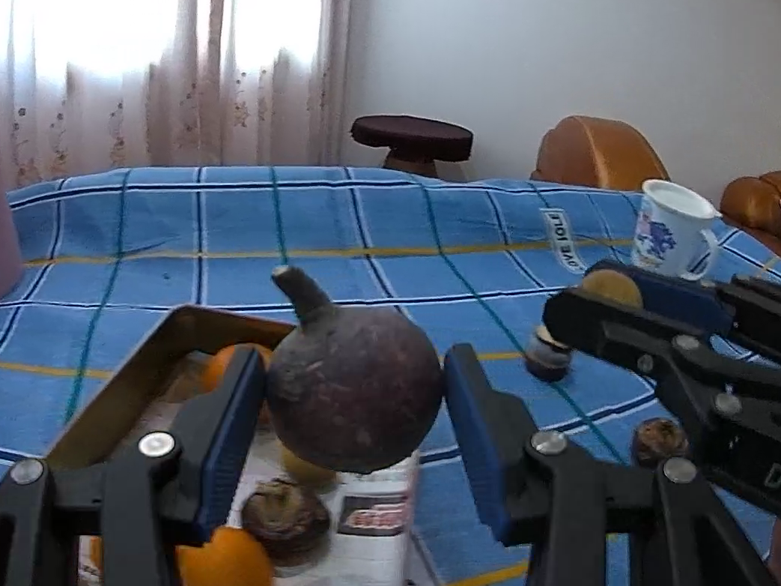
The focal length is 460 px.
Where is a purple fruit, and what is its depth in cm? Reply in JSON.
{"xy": [356, 381], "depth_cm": 10.3}
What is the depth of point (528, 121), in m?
2.381
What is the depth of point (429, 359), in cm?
11.2
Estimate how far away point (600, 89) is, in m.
2.188
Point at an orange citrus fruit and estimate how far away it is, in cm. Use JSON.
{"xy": [231, 578], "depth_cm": 12.8}
